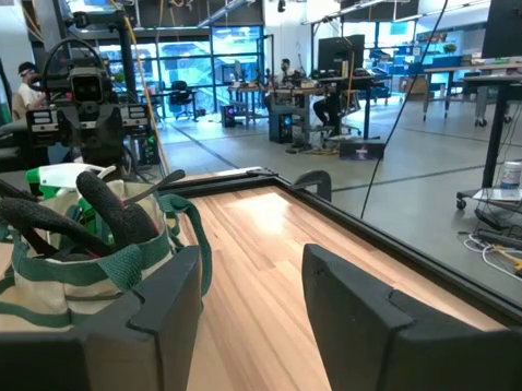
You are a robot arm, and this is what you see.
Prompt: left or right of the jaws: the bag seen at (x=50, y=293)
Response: Left, as far as I can tell.

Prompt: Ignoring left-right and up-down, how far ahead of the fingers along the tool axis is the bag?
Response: 9.4cm forward.

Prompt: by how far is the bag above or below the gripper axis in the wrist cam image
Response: Estimate: 8.1cm down.

